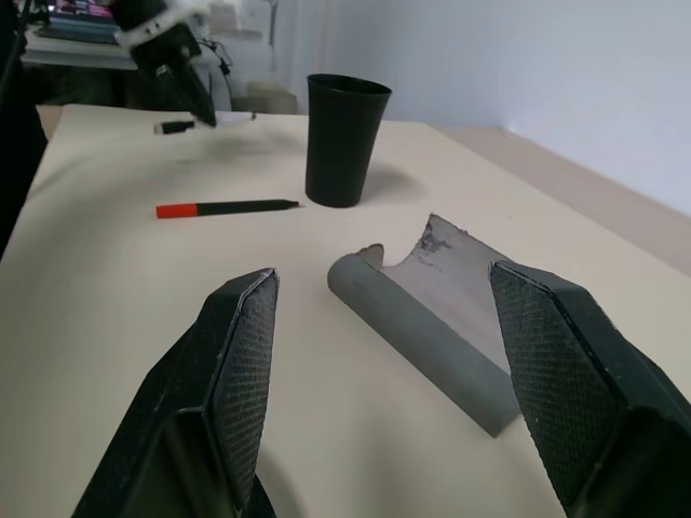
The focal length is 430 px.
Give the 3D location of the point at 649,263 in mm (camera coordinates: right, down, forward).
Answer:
(323, 6, 442)

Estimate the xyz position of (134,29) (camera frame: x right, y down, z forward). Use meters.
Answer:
(-0.194, -0.215, 0.396)

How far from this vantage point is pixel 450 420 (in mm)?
239

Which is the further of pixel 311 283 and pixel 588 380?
pixel 311 283

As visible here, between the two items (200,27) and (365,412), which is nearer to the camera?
(365,412)

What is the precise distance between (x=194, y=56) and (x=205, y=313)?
1.456 feet

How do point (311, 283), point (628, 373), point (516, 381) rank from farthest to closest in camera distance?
1. point (311, 283)
2. point (516, 381)
3. point (628, 373)

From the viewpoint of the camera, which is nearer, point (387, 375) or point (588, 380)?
point (588, 380)

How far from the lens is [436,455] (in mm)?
218

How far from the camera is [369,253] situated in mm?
328

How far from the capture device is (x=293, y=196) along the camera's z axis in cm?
45.3

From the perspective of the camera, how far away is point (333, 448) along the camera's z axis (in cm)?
21.3

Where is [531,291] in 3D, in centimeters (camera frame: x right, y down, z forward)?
(3.6, 0.6, 8.0)

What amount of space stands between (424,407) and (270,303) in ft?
0.588

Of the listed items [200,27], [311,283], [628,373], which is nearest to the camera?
[628,373]

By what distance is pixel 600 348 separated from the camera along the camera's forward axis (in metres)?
0.063

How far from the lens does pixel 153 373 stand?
6.4 cm

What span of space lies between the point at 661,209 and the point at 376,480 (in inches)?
24.36

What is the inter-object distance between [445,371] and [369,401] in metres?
0.047

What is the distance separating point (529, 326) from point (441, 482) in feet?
0.521

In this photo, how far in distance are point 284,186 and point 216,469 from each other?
42.4 centimetres

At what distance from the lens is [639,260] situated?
44.6 centimetres

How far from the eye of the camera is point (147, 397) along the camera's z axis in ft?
0.199
